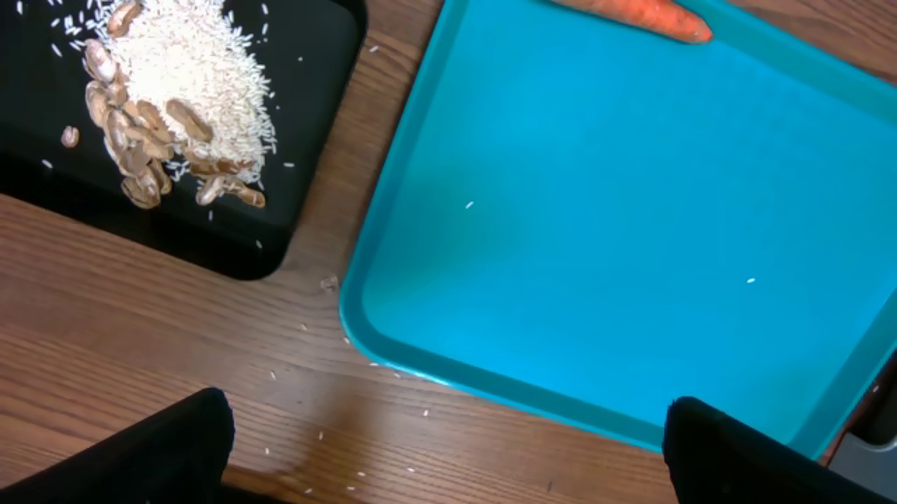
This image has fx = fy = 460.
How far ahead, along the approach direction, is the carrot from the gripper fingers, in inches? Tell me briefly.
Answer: Roughly 9.4 in ahead of the tips.
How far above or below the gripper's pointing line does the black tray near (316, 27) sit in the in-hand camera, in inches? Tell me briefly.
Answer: Looks like 2.9 in up.
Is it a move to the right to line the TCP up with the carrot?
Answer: Yes.
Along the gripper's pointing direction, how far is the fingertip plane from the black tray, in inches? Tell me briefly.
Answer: Around 9.4 in forward.
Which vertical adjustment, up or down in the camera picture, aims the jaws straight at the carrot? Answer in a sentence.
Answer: I'd say up.
